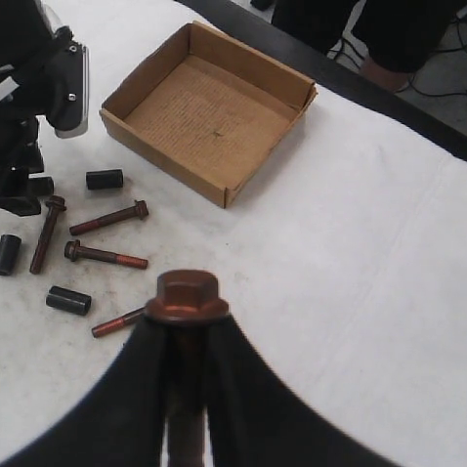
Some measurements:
Question: the brown cardboard box at column 207, row 106 how wide
[cm]
Answer: Looks like 16.1 centimeters.

Question: Find the distance between the cloth at column 350, row 256 and the camera. [cm]
Answer: 43.8 centimeters or so.

